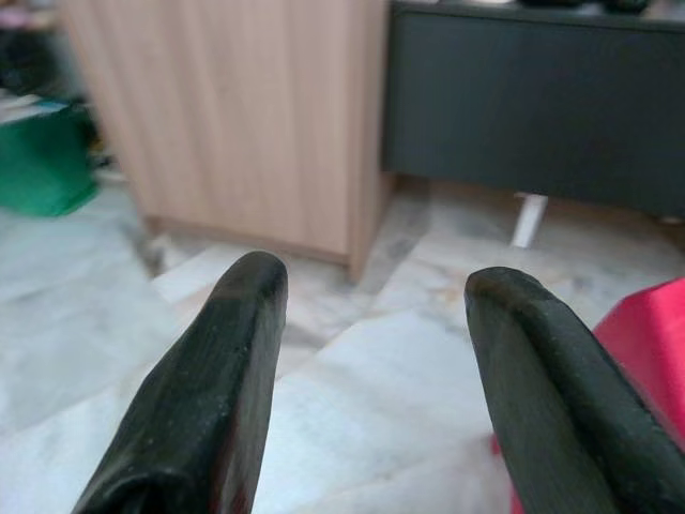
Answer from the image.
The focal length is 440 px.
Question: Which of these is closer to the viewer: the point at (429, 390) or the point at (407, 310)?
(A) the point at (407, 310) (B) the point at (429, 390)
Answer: B

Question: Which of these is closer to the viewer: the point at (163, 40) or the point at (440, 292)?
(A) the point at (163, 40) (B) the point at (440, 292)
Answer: A

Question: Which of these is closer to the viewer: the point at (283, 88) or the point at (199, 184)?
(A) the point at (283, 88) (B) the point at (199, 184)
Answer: A

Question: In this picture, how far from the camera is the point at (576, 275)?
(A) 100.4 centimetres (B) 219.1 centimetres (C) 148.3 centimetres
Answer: A

